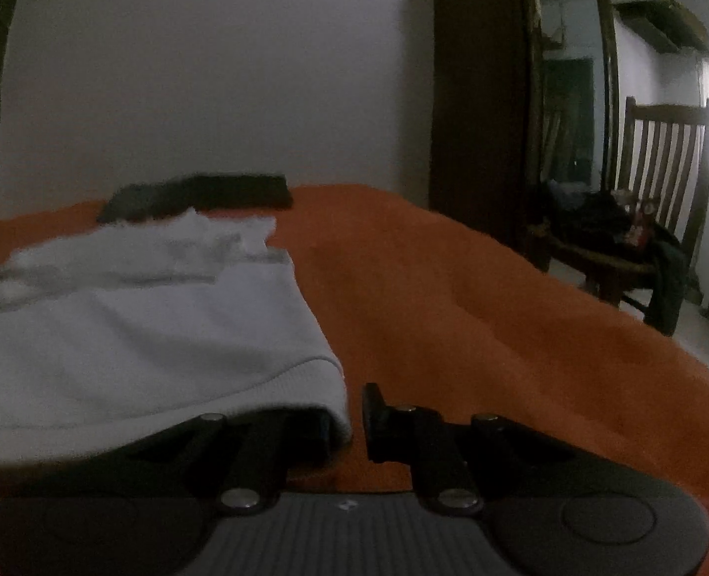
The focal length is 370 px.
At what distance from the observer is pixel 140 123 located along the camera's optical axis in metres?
1.116

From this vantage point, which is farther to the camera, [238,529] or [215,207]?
[215,207]

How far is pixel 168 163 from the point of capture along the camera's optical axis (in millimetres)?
1202

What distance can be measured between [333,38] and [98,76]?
95.0 cm

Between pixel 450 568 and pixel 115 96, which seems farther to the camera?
pixel 115 96

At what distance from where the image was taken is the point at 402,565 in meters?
0.041

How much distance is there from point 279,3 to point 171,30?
1.442 ft

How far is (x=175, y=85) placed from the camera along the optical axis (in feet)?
3.682

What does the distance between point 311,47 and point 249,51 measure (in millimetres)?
250

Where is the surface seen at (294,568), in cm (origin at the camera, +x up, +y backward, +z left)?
(-3.9, -4.0, 0.9)

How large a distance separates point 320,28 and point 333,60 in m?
0.160

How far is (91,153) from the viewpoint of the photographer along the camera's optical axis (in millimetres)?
1073

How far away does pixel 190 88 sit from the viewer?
3.763ft

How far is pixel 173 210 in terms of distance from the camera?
2.756 feet

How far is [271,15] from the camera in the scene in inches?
45.53

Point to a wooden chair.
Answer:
[658,179]

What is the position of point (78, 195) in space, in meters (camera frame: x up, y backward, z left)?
(0.374, -1.094, 1.047)
